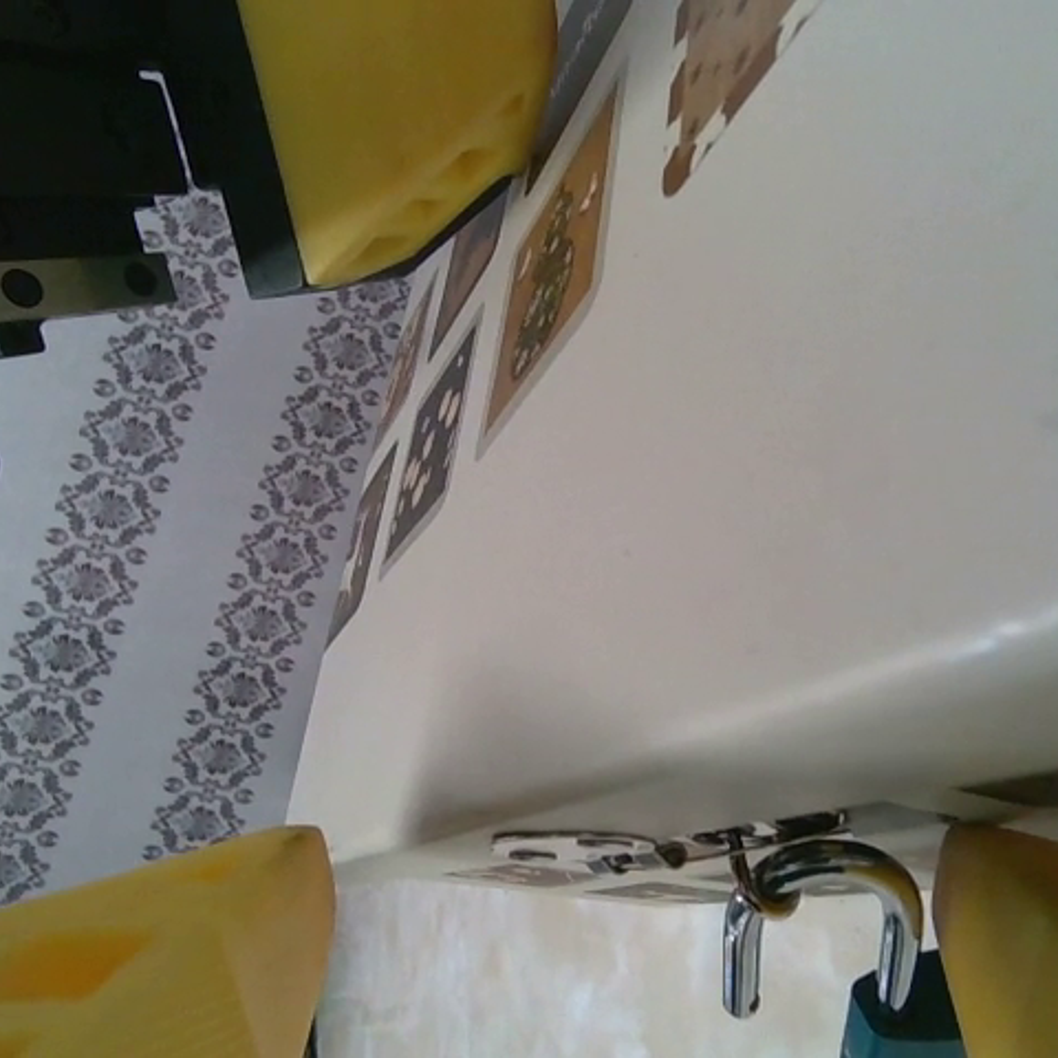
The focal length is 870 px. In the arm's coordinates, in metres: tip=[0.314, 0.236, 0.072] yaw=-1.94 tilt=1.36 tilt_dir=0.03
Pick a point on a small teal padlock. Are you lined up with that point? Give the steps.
Small teal padlock: pixel (900, 1003)
Where the gripper would land if it went straight down: (634, 865)
Offset right in the picture ≈ 0.002 m
Offset up in the picture ≈ -0.011 m
Picture right, in the arm's axes = (cos(yaw), sin(yaw)) = (cos(-1.94), sin(-1.94)) = (-0.361, -0.933)
Picture up, in the arm's axes = (-sin(yaw), cos(yaw)) = (0.933, -0.361)
Move = offset right · picture right + offset up · picture up = 0.002 · (-0.361, -0.933) + (-0.011) · (0.933, -0.361) = (-0.011, 0.002) m
New position = tip + move = (0.314, 0.236) + (-0.011, 0.002) = (0.303, 0.238) m
Length of the move = √((-0.011)² + 0.002²) = 0.011 m
Lined up (within 0.02 m)? 0.011 < 0.02, so yes
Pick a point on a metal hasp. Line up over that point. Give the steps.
Metal hasp: pixel (768, 887)
Where the gripper would land if it went straight down: (634, 865)
Offset right in the picture ≈ 0.009 m
Offset up in the picture ≈ -0.003 m
Picture right, in the arm's axes = (cos(yaw), sin(yaw)) = (cos(-1.94), sin(-1.94)) = (-0.361, -0.933)
Picture up, in the arm's axes = (-sin(yaw), cos(yaw)) = (0.933, -0.361)
Move = offset right · picture right + offset up · picture up = 0.009 · (-0.361, -0.933) + (-0.003) · (0.933, -0.361) = (-0.006, -0.007) m
New position = tip + move = (0.314, 0.236) + (-0.006, -0.007) = (0.308, 0.229) m
Length of the move = √((-0.006)² + (-0.007)²) = 0.009 m
Lined up already (within 0.02 m)? 0.009 < 0.02, so yes
